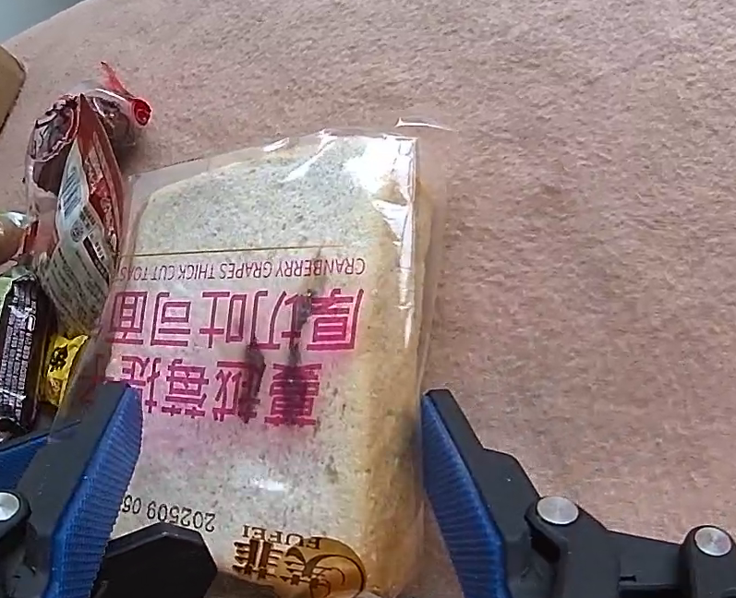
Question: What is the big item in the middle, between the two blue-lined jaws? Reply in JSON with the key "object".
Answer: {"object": "packaged toast bread"}

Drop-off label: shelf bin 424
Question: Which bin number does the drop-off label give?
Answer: Bin 424

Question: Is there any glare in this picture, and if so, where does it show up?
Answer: Yes, bright reflections show on the clear plastic wrapping, especially near its upper right corner.

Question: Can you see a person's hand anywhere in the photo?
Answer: No, there is no human hand in view.

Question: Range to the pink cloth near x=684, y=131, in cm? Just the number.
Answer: 12.8

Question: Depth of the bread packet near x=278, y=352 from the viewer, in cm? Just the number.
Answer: 11.7

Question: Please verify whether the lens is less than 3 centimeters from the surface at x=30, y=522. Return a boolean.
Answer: False

